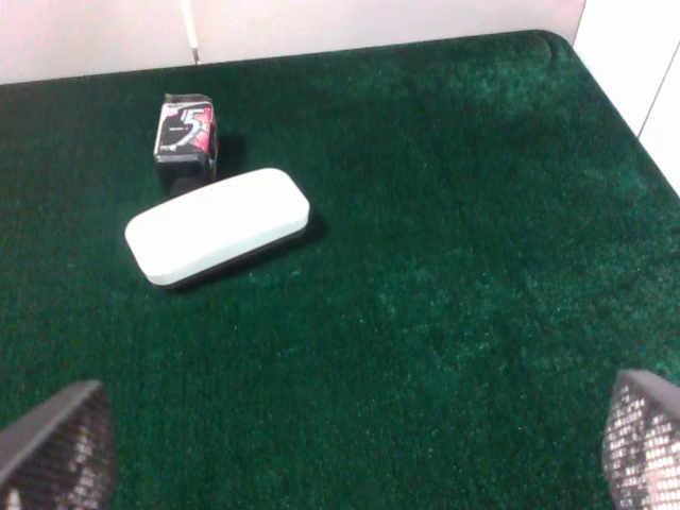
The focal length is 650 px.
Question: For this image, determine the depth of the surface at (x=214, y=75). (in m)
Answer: around 0.637 m

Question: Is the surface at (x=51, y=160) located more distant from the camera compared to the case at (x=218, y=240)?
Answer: yep

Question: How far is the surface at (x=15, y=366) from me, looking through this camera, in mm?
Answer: around 426 mm

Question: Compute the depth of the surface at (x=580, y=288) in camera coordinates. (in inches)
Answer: around 18.6 in

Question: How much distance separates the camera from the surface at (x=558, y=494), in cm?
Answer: around 37.3 cm

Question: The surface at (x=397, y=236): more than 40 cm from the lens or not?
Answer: yep

